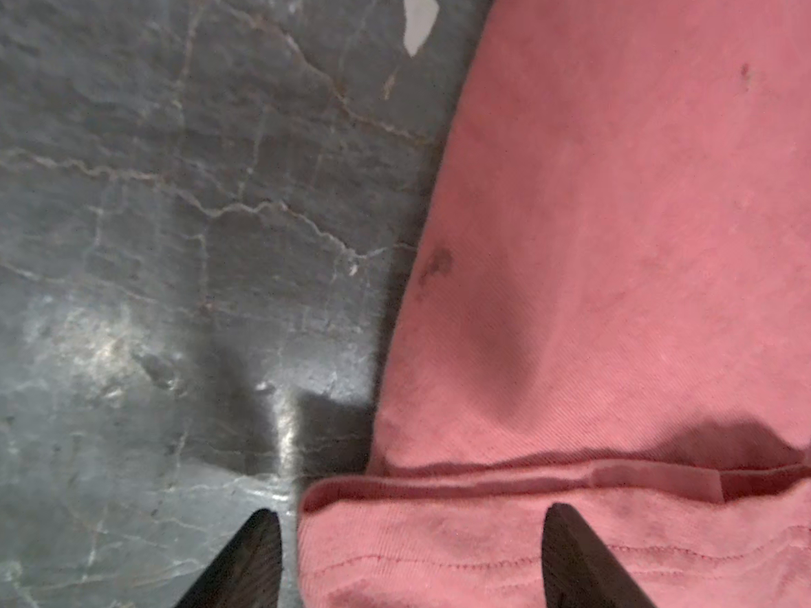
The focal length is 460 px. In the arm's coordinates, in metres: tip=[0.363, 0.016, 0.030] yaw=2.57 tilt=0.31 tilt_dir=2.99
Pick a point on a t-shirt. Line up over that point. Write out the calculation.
T-shirt: pixel (737, 323)
Where the gripper would land: (397, 505)
Error right in the picture ~ 0.092 m
Error up in the picture ~ 0.029 m
Picture right, in the arm's axes = (cos(yaw), sin(yaw)) = (cos(2.57), sin(2.57)) = (-0.841, 0.541)
Picture up, in the arm's axes = (-sin(yaw), cos(yaw)) = (-0.541, -0.841)
Move = error right * picture right + error up * picture up = 0.092 * (-0.841, 0.541) + 0.029 * (-0.541, -0.841) = (-0.093, 0.025) m
Goal = tip + move = (0.363, 0.016) + (-0.093, 0.025) = (0.270, 0.041) m
Distance to move = sqrt((-0.093)**2 + 0.025**2) = 0.096 m
Lined up already (within 0.02 m)? 0.096 >= 0.02, so no
